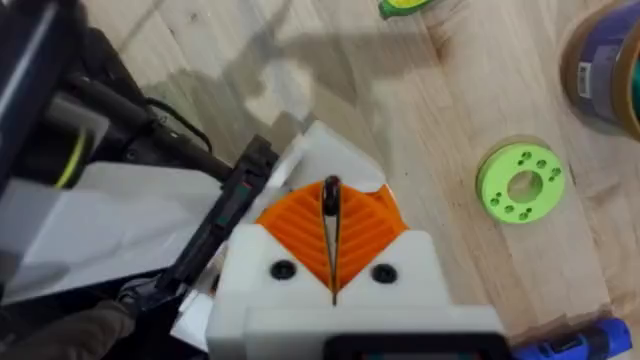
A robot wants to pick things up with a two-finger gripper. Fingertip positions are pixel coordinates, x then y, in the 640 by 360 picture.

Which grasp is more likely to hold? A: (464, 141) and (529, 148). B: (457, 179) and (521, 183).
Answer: B

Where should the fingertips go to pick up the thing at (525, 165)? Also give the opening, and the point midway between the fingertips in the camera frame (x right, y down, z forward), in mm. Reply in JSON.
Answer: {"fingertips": [[484, 220], [516, 180]], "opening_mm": 56, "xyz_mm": [197, 30, 409]}

